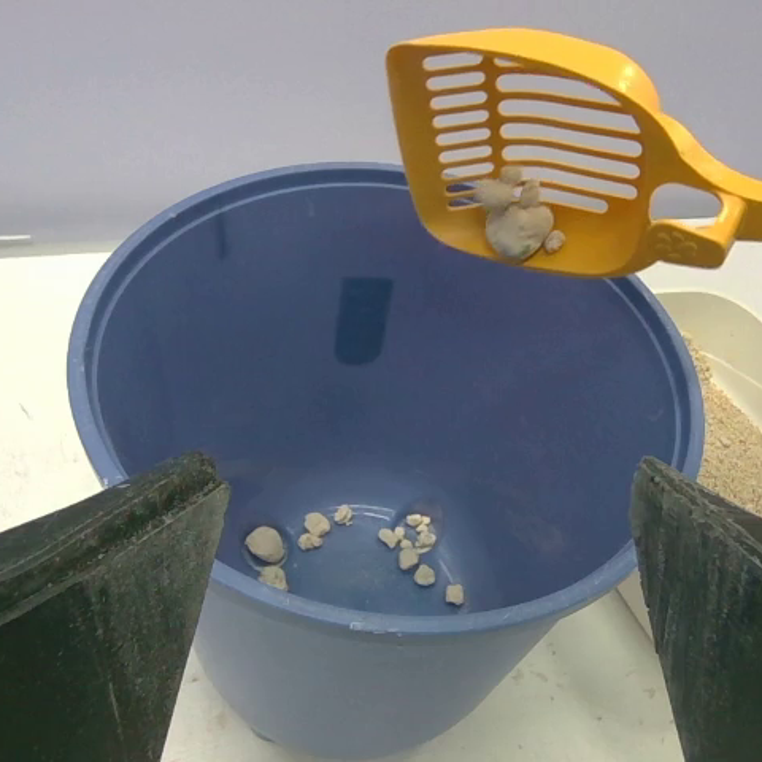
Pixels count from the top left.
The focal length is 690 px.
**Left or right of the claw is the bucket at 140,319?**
left

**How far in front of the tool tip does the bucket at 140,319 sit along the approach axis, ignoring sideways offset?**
roughly 5 inches

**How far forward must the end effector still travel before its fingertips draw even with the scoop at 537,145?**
roughly 7 inches

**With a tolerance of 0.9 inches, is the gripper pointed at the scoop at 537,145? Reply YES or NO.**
NO

